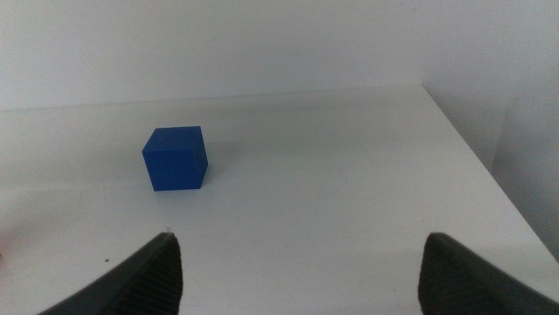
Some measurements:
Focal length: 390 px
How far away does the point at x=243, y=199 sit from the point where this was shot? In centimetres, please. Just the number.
40.6
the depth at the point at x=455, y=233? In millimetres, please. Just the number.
342
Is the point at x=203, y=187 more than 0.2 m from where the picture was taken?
yep
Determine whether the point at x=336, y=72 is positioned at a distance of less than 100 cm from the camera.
yep
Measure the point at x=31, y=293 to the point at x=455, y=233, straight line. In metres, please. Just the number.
0.354
